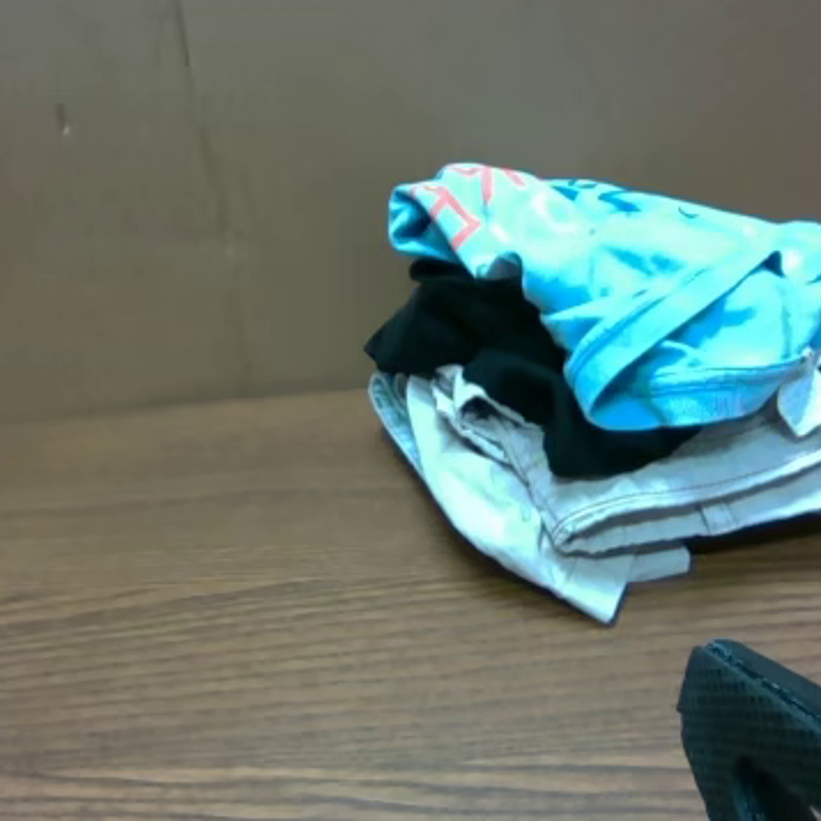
- Forward distance along the gripper's pointing direction, fingertips to the black garment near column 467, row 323? In centimetres, please. Round it. Leave out the unit.
= 34
- From the wrist camera view, is the black garment on the gripper's left side? (Y/N)
= N
